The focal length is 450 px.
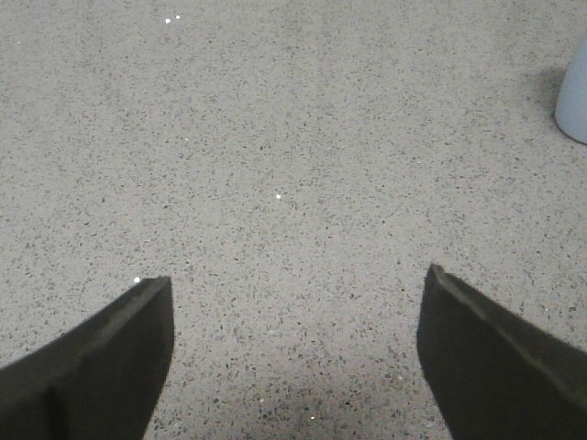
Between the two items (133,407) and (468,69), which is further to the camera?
(468,69)

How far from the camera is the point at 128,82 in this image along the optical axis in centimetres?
41.7

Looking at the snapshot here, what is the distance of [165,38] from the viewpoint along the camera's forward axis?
453 mm

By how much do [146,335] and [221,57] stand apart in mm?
380

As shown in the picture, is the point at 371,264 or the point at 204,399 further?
the point at 371,264

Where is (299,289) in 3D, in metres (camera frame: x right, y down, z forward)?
(0.003, 0.059, 0.298)

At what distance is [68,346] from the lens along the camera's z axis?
2.99 inches

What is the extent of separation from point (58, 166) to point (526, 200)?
0.36m

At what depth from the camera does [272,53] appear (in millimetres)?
436

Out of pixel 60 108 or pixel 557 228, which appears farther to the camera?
pixel 60 108

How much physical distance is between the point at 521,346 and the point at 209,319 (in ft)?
0.78

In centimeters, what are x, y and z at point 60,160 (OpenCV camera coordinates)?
(-18.9, -3.1, 36.6)

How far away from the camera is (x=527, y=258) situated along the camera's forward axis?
0.31 meters

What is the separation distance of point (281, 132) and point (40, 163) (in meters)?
0.20

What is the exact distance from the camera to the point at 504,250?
1.019ft

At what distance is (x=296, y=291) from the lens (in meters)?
0.30

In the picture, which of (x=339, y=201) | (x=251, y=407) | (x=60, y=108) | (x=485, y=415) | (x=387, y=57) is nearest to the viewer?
(x=485, y=415)

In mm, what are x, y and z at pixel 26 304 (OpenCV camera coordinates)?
(-176, 69, 297)

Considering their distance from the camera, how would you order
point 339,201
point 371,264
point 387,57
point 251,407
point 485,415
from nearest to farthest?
point 485,415
point 251,407
point 371,264
point 339,201
point 387,57

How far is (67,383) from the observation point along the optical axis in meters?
0.07

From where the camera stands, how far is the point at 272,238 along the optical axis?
12.60 inches

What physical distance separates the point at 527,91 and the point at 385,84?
123 millimetres

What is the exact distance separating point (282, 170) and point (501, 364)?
28.4cm
